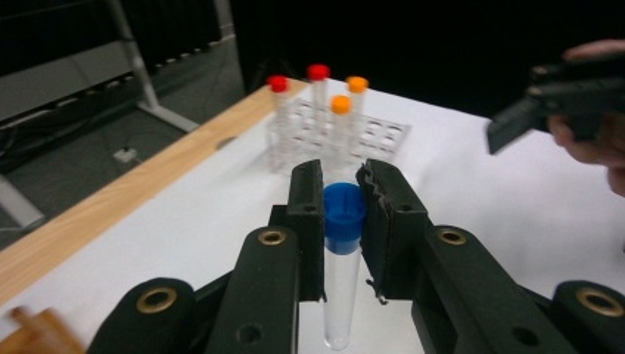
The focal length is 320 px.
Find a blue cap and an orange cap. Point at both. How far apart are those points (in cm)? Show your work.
Blue cap: pixel (344, 202), depth ≈ 9.5 cm
Orange cap: pixel (357, 83), depth ≈ 35.8 cm
Difference in the image plane ≈ 12.0 cm
Depth difference = 35.8 − 9.5 = 26.3 cm
Distance = √(difference in the image plane² + depth difference²) = √(12.0² + 26.3²) = 28.9 cm
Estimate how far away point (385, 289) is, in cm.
8.2
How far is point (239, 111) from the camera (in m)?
0.590
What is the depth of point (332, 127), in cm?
34.6
